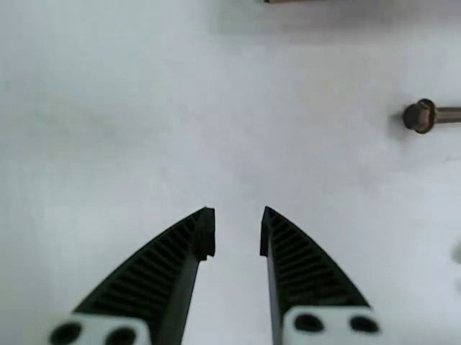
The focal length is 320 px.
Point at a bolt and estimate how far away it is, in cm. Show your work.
Pixel: (433, 115)
Opposite edges: (403, 122), (453, 106)
Apparent size = sqrt((453 - 403)**2 + (122 - 106)**2) = 52 px
Actual size ~ 3.1 cm
Depth = focal length * actual size / apparent size = 320 * 3.1 / 52 = 19.1 cm
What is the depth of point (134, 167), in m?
0.209
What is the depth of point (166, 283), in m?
0.092
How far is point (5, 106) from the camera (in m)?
0.206
